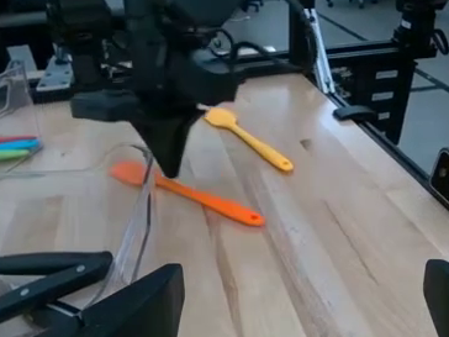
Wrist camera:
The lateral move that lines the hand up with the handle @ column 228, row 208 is 4.5 centimetres left.
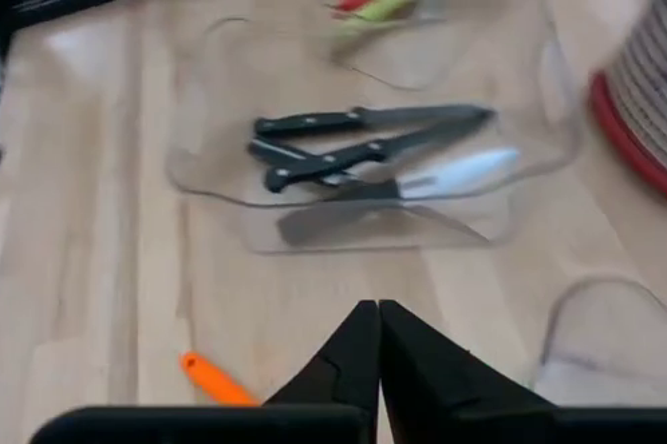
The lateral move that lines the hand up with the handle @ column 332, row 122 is 1.2 centimetres left.
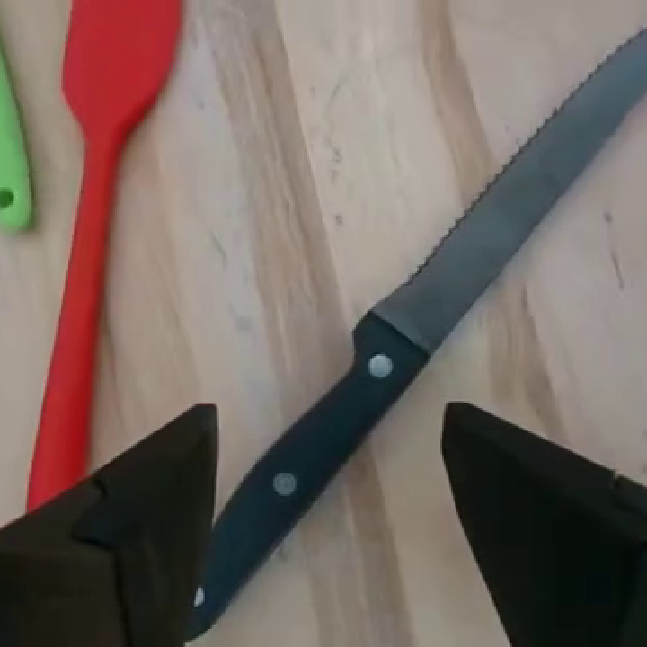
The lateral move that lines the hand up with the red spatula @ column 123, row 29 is 5.9 centimetres left.
